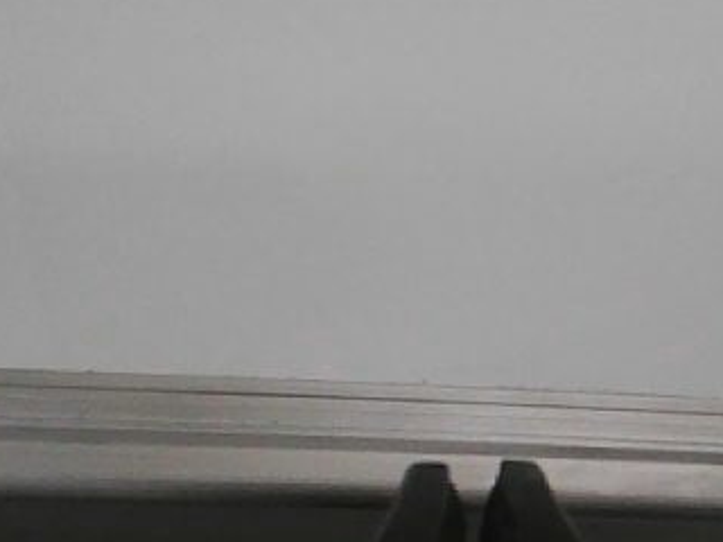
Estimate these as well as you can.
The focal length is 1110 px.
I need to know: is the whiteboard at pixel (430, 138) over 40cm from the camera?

No

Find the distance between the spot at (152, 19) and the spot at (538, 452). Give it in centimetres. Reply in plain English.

A string stretched from the spot at (152, 19) to the spot at (538, 452) would measure 9.4cm.

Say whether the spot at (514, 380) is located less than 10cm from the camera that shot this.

No

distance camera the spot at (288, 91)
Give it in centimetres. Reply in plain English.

From the look of it, the spot at (288, 91) is 18.5cm from the camera.

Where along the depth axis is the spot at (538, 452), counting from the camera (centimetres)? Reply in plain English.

Relative to the camera, the spot at (538, 452) sits at a depth of 16.6cm.

